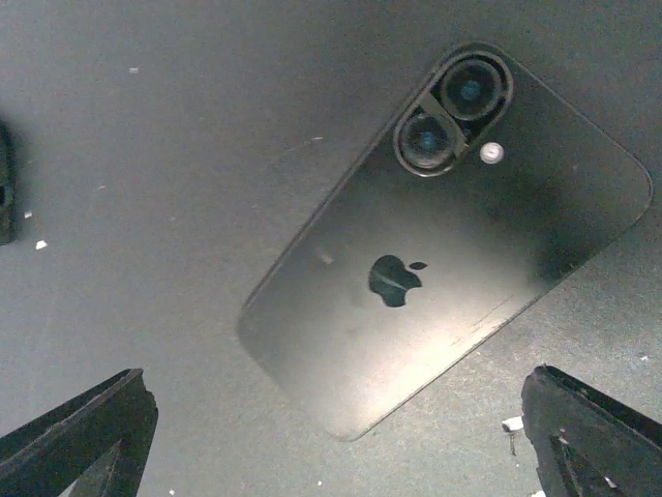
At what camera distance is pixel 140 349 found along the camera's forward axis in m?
0.21

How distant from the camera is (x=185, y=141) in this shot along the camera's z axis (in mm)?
168

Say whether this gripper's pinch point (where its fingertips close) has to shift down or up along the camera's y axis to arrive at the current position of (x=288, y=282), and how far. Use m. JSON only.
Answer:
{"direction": "up", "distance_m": 0.020}

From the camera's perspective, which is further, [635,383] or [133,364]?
[133,364]

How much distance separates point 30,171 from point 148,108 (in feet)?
0.31

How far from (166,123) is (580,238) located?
0.524ft

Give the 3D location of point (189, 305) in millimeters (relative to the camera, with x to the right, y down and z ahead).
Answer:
(-64, 26, 190)

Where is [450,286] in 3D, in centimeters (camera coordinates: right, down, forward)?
(4.2, 1.3, 13.9)

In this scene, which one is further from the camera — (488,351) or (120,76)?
(120,76)

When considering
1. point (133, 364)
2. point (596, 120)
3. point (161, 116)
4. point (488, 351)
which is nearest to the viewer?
point (596, 120)

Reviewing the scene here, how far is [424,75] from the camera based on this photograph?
0.411 ft

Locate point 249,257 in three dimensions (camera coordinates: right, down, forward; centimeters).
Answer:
(-3.2, 0.3, 16.9)

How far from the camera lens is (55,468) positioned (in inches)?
2.47

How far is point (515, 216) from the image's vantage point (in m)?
0.12

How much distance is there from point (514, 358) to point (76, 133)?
0.21 metres

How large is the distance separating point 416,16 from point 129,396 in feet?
0.42

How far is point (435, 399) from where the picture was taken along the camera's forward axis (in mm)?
152

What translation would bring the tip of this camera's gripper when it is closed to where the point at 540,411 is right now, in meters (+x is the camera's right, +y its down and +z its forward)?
(0.044, 0.002, -0.008)

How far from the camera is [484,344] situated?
139mm

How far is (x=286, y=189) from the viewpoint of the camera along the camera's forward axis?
15.5cm

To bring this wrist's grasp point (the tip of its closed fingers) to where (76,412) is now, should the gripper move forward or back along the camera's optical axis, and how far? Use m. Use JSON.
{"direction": "back", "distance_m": 0.026}

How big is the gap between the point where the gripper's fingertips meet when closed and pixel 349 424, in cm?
8.6

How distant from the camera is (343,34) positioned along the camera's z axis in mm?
132

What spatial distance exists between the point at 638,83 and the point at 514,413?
0.357 ft

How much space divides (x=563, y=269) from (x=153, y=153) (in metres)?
0.17

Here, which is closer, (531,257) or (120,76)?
(531,257)

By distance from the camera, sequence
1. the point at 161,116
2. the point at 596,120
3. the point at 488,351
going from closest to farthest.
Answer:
the point at 596,120, the point at 488,351, the point at 161,116
